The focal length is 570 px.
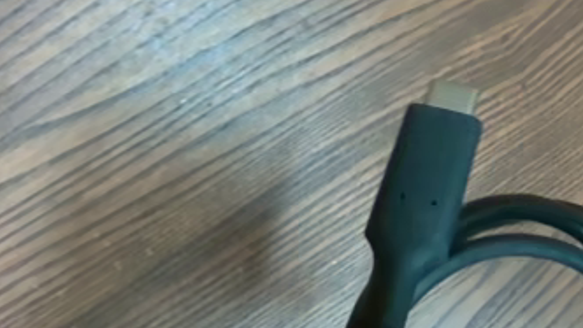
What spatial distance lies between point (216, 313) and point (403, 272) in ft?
0.60

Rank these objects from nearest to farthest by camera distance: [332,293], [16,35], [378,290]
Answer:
[378,290] → [16,35] → [332,293]

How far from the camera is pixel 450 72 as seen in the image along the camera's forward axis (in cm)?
26.2

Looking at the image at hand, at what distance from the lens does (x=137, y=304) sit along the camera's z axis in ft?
0.80

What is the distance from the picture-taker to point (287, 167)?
25.2cm

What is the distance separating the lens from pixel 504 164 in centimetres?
26.9

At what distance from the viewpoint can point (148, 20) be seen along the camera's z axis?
241 mm

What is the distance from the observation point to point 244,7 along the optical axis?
24.7 cm

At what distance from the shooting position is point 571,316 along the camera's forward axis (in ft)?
0.91

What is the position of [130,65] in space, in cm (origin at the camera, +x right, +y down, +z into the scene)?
(-6.4, -3.9, 24.0)

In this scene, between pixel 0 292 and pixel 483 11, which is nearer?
pixel 0 292

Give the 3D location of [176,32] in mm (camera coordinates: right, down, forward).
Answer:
(-46, -54, 243)

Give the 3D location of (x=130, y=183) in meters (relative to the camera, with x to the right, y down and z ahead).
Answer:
(-0.065, 0.008, 0.242)

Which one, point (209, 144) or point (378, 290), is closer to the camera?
point (378, 290)

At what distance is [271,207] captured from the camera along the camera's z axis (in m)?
0.25

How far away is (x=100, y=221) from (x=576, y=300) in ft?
0.76

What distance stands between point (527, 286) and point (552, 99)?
0.10 m

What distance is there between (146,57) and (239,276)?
0.326 feet

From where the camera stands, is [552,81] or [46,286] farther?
[552,81]

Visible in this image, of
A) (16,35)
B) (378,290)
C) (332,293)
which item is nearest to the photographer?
(378,290)

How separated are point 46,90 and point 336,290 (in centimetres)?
14.6

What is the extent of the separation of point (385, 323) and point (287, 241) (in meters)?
0.18

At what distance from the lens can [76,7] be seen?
9.31 inches
